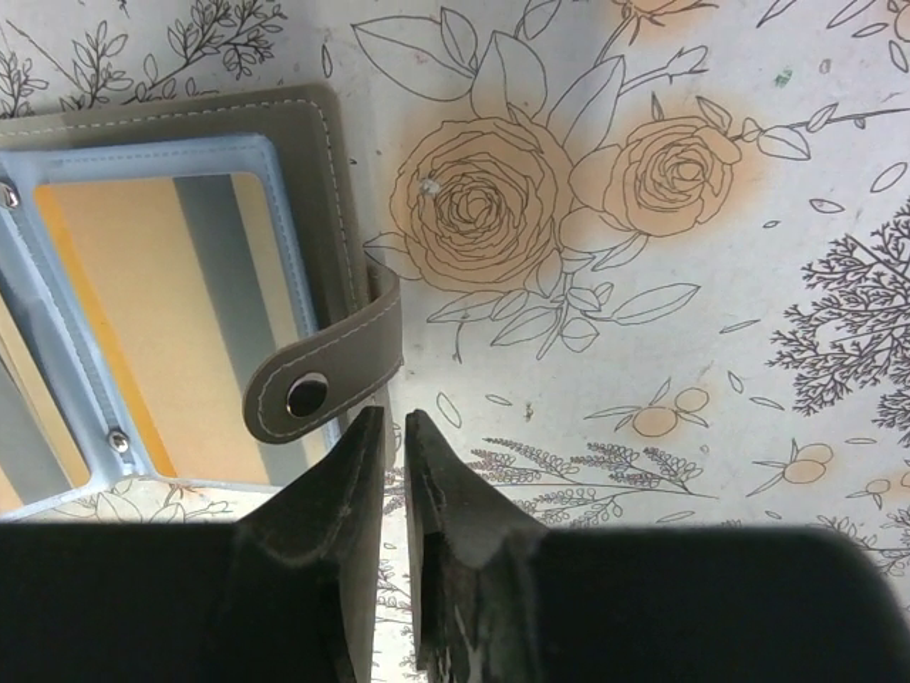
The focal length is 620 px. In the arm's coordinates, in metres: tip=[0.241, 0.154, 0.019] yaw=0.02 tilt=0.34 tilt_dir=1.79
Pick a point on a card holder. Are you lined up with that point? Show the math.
Card holder: at (158, 340)
Spot straight below the gripper: (398, 383)
Offset right in the picture ≈ -0.058 m
Offset up in the picture ≈ 0.017 m
Picture right, in the arm's axes = (cos(yaw), sin(yaw)) = (cos(0.02), sin(0.02)) = (1.000, 0.020)
Picture up, in the arm's axes = (-sin(yaw), cos(yaw)) = (-0.020, 1.000)
Move = offset right × picture right + offset up × picture up = -0.058 × (1.000, 0.020) + 0.017 × (-0.020, 1.000) = (-0.058, 0.016) m
Target = tip + move = (0.241, 0.154) + (-0.058, 0.016) = (0.183, 0.170) m
Distance to move = √((-0.058)² + 0.016²) = 0.060 m
Lined up (within 0.02 m)? 0.060 ≥ 0.02, so no
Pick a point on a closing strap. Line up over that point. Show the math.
Closing strap: at (322, 373)
Spot straight below the gripper: (398, 383)
Offset right in the picture ≈ -0.013 m
Offset up in the picture ≈ 0.024 m
Picture right, in the arm's axes = (cos(yaw), sin(yaw)) = (cos(0.02), sin(0.02)) = (1.000, 0.020)
Picture up, in the arm's axes = (-sin(yaw), cos(yaw)) = (-0.020, 1.000)
Move = offset right × picture right + offset up × picture up = -0.013 × (1.000, 0.020) + 0.024 × (-0.020, 1.000) = (-0.013, 0.024) m
Target = tip + move = (0.241, 0.154) + (-0.013, 0.024) = (0.228, 0.178) m
Distance to move = √((-0.013)² + 0.024²) = 0.027 m
Lined up before the move (within 0.02 m)? 0.027 ≥ 0.02, so no
